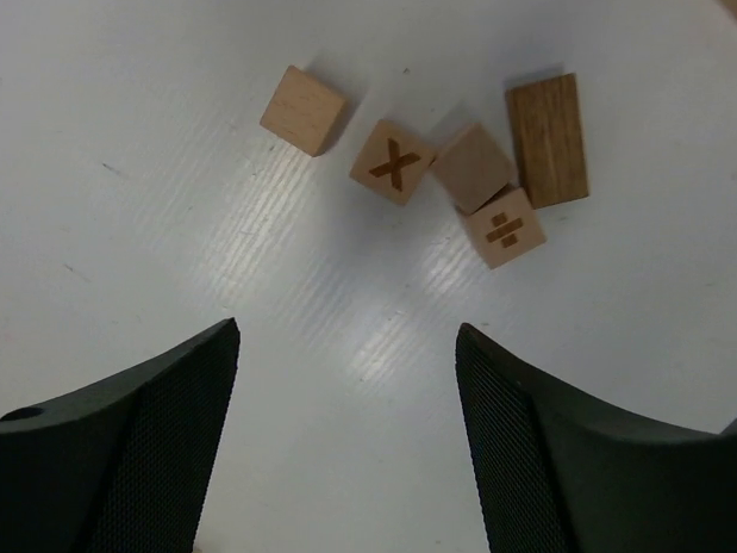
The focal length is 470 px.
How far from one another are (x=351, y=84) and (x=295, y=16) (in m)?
0.041

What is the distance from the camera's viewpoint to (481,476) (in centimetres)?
11.7

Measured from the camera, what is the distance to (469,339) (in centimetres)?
13.2

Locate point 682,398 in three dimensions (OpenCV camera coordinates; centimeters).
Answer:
(18.9, 7.3, 28.0)

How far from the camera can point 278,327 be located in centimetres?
27.0

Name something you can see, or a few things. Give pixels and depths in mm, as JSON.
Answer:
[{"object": "plain cube", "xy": [305, 111], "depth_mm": 206}, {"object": "long block", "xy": [548, 140], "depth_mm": 224}]

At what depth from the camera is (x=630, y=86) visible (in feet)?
0.752

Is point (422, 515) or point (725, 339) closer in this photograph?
point (725, 339)

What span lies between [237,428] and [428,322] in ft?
0.449

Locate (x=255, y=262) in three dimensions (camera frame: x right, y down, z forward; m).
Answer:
(-0.063, -0.008, 0.258)

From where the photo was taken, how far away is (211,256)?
0.846ft

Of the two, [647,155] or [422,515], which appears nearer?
[647,155]

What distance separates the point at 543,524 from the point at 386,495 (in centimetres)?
24.9

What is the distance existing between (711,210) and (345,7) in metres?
0.216

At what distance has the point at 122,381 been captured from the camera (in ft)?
0.307

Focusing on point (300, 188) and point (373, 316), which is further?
point (373, 316)

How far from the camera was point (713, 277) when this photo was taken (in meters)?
0.257

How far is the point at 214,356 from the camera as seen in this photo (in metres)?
0.127
